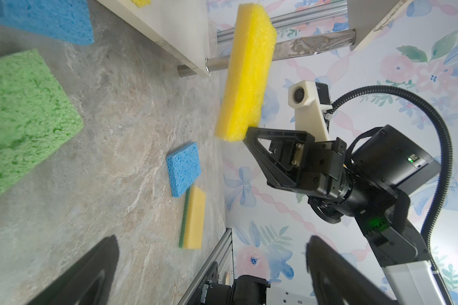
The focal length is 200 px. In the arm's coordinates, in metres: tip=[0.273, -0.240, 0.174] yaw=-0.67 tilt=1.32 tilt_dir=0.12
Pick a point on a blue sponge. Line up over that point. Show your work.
Blue sponge: pixel (38, 3)
Going straight down, the gripper lands at: (2, 232)
Gap right in the image ≈ -0.027 m (measured parallel to the ground, though from here the point appears right of the landing spot)
Gap up in the image ≈ 0.169 m
Image right, in the arm's axes = (cos(yaw), sin(yaw)) = (cos(-0.67), sin(-0.67)) = (0.784, -0.621)
Image up, in the arm's axes = (-sin(yaw), cos(yaw)) = (0.621, 0.784)
Move = gap right × image right + gap up × image up = -0.027 × (0.784, -0.621) + 0.169 × (0.621, 0.784) = (0.084, 0.149) m
Target = tip + move = (0.273, -0.240) + (0.084, 0.149) = (0.357, -0.091) m
Length of the move = √(0.084² + 0.149²) = 0.171 m
Already lined up (within 0.02 m)? 0.171 ≥ 0.02, so no
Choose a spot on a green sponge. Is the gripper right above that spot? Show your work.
Green sponge: pixel (6, 114)
Going straight down, the gripper lands at: (2, 232)
Gap right in the image ≈ -0.025 m (measured parallel to the ground, though from here the point appears right of the landing spot)
Gap up in the image ≈ 0.076 m
Image right, in the arm's axes = (cos(yaw), sin(yaw)) = (cos(-0.67), sin(-0.67)) = (0.784, -0.621)
Image up, in the arm's axes = (-sin(yaw), cos(yaw)) = (0.621, 0.784)
Move = gap right × image right + gap up × image up = -0.025 × (0.784, -0.621) + 0.076 × (0.621, 0.784) = (0.028, 0.075) m
Target = tip + move = (0.273, -0.240) + (0.028, 0.075) = (0.301, -0.165) m
Length of the move = √(0.028² + 0.075²) = 0.080 m
Lined up (within 0.02 m)? 0.080 ≥ 0.02, so no
